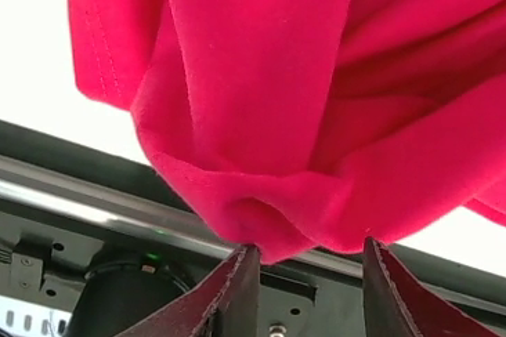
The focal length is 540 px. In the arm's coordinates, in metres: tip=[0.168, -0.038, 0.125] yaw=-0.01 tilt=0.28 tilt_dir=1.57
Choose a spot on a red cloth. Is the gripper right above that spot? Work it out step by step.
Red cloth: at (351, 44)
Spot straight below the gripper: (310, 133)
Offset right in the picture ≈ 0.017 m
Offset up in the picture ≈ 0.022 m
Picture right, in the arm's axes = (cos(yaw), sin(yaw)) = (cos(-0.01), sin(-0.01)) = (1.000, -0.010)
Picture up, in the arm's axes = (-sin(yaw), cos(yaw)) = (0.010, 1.000)
Move = offset right · picture right + offset up · picture up = 0.017 · (1.000, -0.010) + 0.022 · (0.010, 1.000) = (0.017, 0.022) m
New position = tip + move = (0.168, -0.038) + (0.017, 0.022) = (0.185, -0.016) m
Distance to move = √(0.017² + 0.022²) = 0.028 m
Lined up (within 0.02 m)? 0.028 ≥ 0.02, so no
